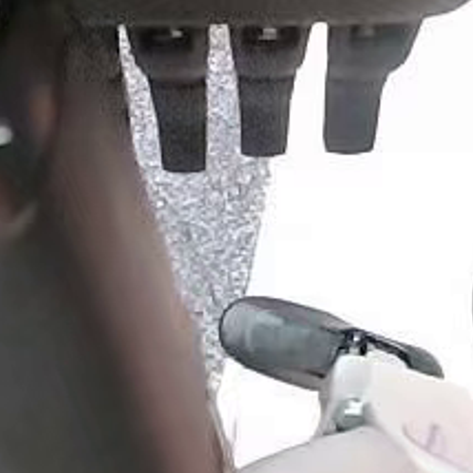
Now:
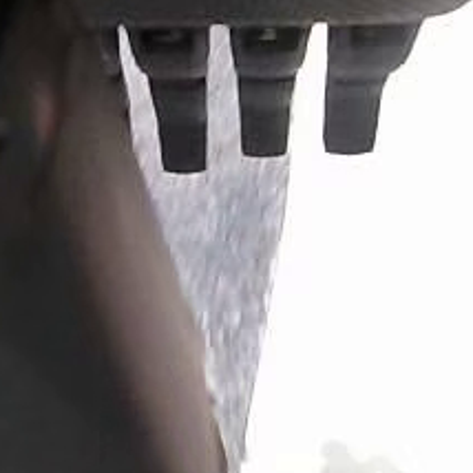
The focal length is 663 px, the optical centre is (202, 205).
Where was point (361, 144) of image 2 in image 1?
[360, 143]
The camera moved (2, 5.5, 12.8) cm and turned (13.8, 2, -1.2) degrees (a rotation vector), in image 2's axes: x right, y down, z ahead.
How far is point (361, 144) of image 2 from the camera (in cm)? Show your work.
In image 1: (360, 143)
Lens distortion: small
Without the rotation = (360, 143) rotated by (-13.8, -2, 1.2) degrees = (336, 307)
Shift in y = 307 - 144 = 163 px
Pixels from centre = 307 - 205 = 102 px
Depth = (focal length * move down - pixels from centre * move ahead) / shift = (663 * 5.5 - 102 * 12.8) / 163 = (3646.5 - 1305.6) / 163 = 2340.9 / 163 = 14.4 cm
